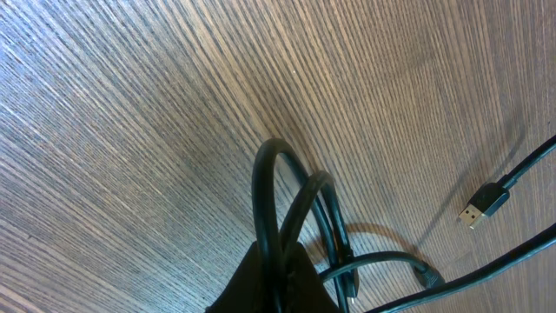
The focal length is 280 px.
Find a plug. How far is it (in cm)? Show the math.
Position in the image: (491, 196)
Edges: (465, 222), (502, 185)
Size in the image = √((502 - 465)² + (222 - 185)²) = 52 px
Physical size ≈ 3.5 cm
Depth = focal length × physical size / size in the image = 280 × 3.5 / 52 = 18.8 cm
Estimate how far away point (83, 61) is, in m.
0.10
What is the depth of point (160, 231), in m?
0.13
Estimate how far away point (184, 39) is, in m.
0.10
